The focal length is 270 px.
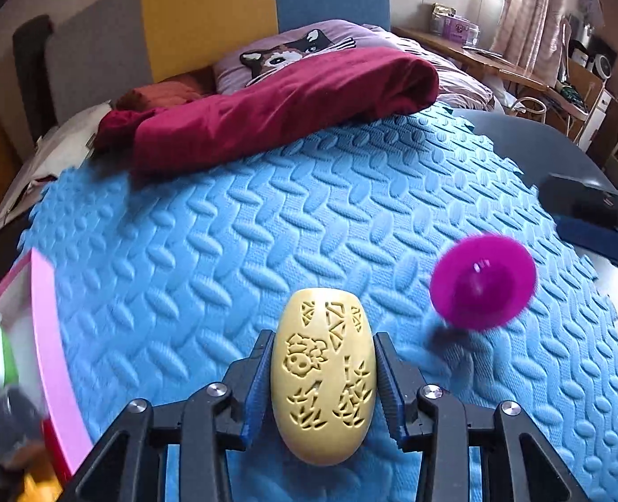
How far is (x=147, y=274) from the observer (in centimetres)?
15.1

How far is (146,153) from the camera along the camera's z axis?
174 millimetres

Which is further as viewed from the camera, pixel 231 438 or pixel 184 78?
pixel 184 78

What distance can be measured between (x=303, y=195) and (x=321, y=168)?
3.4cm

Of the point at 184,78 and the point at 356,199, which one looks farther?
the point at 184,78

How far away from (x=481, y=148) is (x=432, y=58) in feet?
1.170

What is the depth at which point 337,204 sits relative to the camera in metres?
0.181

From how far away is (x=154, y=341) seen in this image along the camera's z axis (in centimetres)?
12.6

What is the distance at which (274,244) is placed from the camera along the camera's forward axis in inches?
6.38

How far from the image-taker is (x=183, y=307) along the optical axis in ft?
0.454

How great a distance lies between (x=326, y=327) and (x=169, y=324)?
9.0 cm

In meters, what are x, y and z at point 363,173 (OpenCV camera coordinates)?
(0.042, -0.060, 0.202)

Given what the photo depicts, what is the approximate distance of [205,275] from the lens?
0.150 m

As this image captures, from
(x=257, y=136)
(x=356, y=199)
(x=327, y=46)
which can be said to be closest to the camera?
(x=356, y=199)

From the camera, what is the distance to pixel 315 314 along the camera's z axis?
4.10 inches

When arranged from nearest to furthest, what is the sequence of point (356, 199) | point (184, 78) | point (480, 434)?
point (480, 434)
point (356, 199)
point (184, 78)

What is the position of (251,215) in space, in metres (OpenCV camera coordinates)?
(-0.038, -0.024, 0.177)

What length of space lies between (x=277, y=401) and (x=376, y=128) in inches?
9.83

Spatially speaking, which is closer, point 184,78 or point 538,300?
point 538,300

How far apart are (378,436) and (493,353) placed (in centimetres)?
7.8

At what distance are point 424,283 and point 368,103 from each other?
6.75 inches

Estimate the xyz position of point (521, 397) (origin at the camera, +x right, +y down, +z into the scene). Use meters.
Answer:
(0.117, 0.080, 0.100)

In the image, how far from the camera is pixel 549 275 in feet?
0.479
